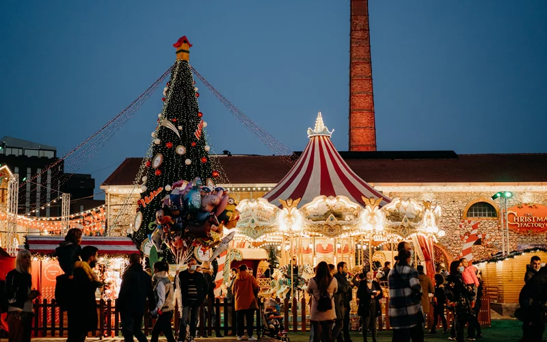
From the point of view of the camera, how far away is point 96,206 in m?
56.1

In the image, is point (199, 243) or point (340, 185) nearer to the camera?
point (199, 243)

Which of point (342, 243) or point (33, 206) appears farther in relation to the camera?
point (33, 206)

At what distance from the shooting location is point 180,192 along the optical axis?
42.5ft

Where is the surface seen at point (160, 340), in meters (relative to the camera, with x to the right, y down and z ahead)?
(-1.90, 2.84, 11.98)

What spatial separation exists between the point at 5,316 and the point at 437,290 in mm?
7815

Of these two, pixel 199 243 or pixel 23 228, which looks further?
pixel 23 228

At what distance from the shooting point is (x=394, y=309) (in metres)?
8.04

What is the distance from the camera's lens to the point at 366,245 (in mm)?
25734

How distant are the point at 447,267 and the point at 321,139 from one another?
1130 centimetres

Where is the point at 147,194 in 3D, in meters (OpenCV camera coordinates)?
(-3.49, 0.65, 19.77)

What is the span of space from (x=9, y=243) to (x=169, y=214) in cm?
899

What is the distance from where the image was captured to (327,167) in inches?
747

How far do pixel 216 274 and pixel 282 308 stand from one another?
3.51 metres

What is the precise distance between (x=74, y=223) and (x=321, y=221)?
12280 mm

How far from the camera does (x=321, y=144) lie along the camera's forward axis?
768 inches

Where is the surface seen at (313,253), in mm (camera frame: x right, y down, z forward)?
(1115, 2297, 19906)

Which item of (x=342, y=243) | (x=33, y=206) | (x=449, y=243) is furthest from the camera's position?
(x=33, y=206)

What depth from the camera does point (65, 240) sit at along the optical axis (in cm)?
775

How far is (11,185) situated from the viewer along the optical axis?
20375 mm

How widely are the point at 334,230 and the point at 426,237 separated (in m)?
4.07

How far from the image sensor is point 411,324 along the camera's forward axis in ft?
26.0

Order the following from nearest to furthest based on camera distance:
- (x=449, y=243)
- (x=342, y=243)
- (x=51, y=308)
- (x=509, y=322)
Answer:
(x=51, y=308) → (x=509, y=322) → (x=342, y=243) → (x=449, y=243)
